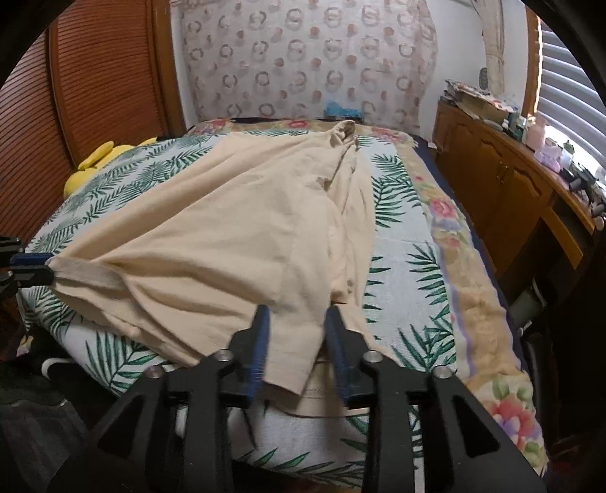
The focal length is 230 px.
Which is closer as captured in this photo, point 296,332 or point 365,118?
point 296,332

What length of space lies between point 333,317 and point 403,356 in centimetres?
6.7

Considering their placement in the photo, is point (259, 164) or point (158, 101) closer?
point (259, 164)

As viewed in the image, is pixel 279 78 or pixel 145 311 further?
pixel 279 78

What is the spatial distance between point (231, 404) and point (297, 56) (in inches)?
87.53

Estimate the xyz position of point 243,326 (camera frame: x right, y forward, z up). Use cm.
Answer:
(-3.3, 12.1, -4.4)

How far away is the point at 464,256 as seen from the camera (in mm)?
536

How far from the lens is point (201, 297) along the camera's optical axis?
130mm

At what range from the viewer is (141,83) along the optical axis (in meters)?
0.834

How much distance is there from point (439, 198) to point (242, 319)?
0.848 metres

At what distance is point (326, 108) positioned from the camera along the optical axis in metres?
1.805

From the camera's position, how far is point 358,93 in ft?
5.515

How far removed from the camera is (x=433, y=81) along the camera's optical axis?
1.442 m

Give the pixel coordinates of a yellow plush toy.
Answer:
[90,166]

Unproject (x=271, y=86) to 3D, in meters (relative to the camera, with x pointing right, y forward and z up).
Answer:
(-0.270, 1.731, 1.440)

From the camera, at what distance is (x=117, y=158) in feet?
1.463

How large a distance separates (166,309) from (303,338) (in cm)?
8.6

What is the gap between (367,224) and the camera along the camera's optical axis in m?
0.212
